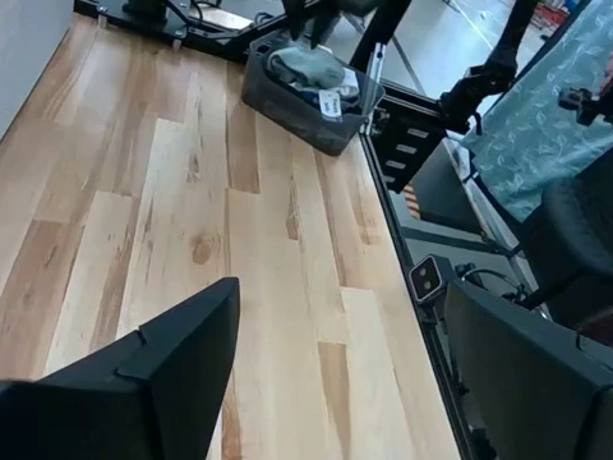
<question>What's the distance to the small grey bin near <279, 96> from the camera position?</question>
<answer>23.9 inches.</answer>
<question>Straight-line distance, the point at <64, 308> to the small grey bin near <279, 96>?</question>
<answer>16.0 inches.</answer>
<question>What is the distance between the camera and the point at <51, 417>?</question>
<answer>1.5 inches.</answer>
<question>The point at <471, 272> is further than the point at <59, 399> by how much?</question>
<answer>69.2 inches.</answer>
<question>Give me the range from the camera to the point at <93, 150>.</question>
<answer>18.0 inches.</answer>
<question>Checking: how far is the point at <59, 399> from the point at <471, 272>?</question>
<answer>75.5 inches.</answer>
